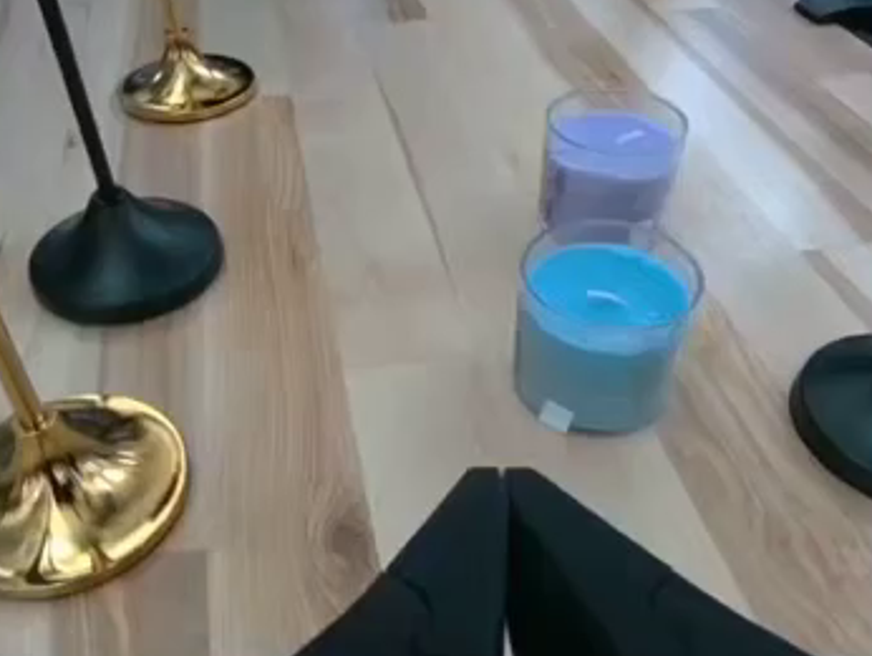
- In its own camera frame, must the tool tip rise or drop to point straight at the purple candle holder near (613, 142)?
= up
- What lateral correction lines the TCP up with the gold holder near (59, 500), in centimeters? Count right as positive.
= -11.0
- How far forward of the tool tip is the purple candle holder near (613, 142), along the tool axis, in centimeters?
= 21.9
- From the wrist camera, does the purple candle holder near (613, 142) show up left or right of the gripper?
= right
- How much farther forward along the gripper's axis is the gold holder near (59, 500) than the fingertips, in centimeters?
= 9.5
